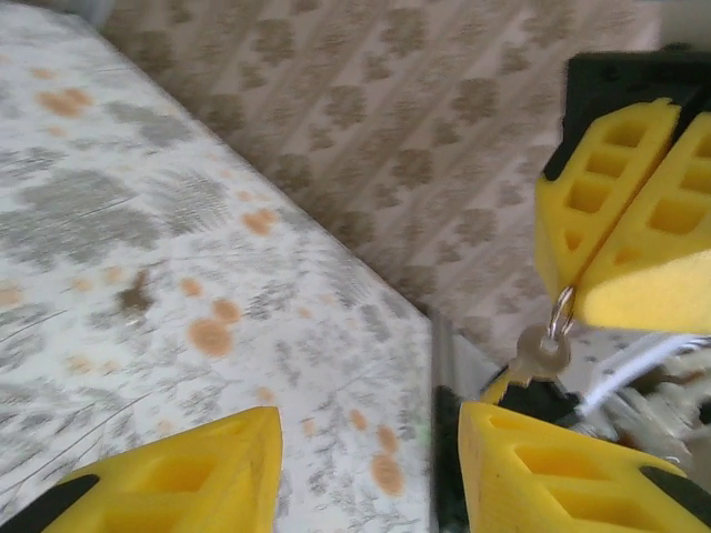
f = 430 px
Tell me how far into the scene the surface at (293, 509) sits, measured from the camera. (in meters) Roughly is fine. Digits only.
0.31
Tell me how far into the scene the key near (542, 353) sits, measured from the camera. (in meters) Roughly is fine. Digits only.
0.11
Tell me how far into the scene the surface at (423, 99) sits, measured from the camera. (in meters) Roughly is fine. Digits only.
0.64
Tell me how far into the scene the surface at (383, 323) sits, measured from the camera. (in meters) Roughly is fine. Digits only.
0.60
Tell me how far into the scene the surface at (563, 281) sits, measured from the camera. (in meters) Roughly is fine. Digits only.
0.11
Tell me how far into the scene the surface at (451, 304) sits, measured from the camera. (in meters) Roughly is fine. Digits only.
0.76
